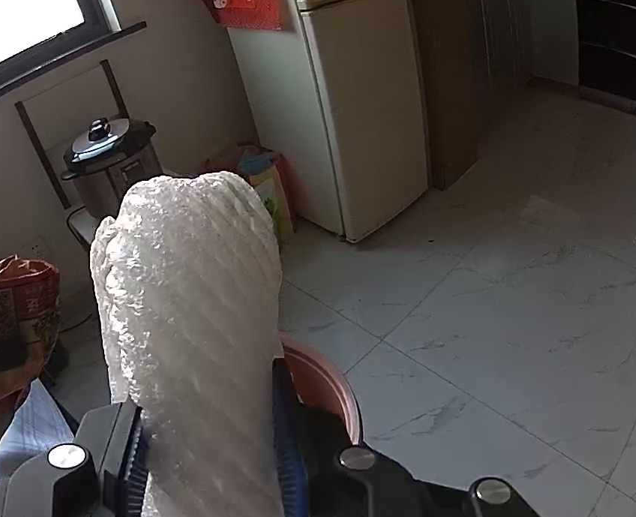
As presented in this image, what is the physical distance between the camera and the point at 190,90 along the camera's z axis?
64.56 inches

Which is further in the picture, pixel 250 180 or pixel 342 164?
pixel 250 180

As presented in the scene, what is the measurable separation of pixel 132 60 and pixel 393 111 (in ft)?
3.098

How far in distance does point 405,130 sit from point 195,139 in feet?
2.672

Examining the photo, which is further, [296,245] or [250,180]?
[296,245]

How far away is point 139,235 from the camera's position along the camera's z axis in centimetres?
11.0

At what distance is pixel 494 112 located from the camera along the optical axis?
95.44 inches

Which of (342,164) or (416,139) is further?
(416,139)

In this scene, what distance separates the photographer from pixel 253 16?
132.6 centimetres

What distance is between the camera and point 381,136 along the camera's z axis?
1567 millimetres

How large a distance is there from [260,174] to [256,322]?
1.582 metres

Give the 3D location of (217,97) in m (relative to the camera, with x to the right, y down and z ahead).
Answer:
(-0.380, -0.645, 1.731)

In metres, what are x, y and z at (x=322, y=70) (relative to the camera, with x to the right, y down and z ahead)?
(0.033, -0.550, 1.292)

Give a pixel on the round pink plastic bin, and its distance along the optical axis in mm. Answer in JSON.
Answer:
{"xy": [325, 377], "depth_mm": 450}

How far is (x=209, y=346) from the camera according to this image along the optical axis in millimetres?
103

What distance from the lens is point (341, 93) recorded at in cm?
136.6

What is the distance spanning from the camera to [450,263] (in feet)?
5.152

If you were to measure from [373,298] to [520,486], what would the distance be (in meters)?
0.766
